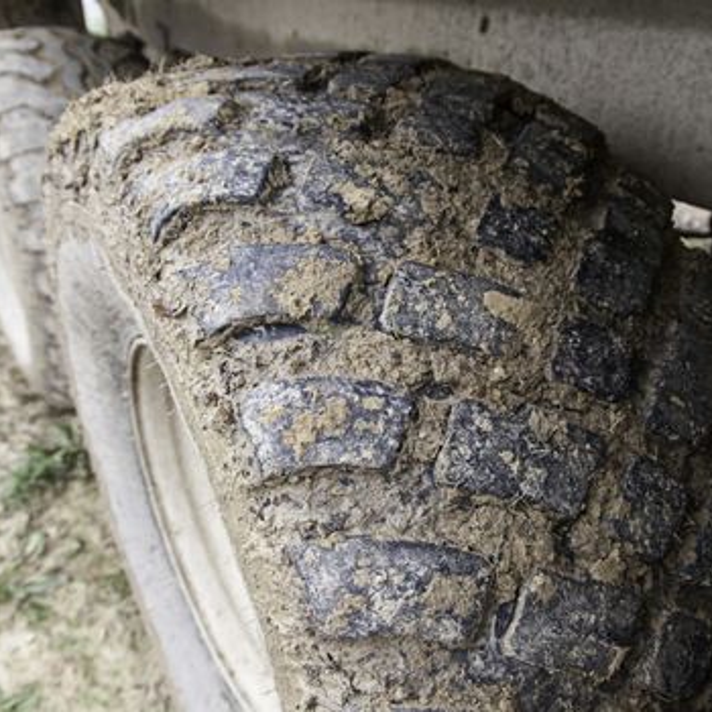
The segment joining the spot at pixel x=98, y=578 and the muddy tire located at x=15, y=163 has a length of 115 centimetres.
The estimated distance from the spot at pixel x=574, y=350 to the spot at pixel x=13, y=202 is 198 centimetres.
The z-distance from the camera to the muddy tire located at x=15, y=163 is 397 centimetres.
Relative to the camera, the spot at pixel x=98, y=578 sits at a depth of 386 centimetres.
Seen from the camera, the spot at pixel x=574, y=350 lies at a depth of 250 centimetres.
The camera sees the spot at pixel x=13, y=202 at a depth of 394 centimetres.
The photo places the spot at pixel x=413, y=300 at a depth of 248 centimetres.
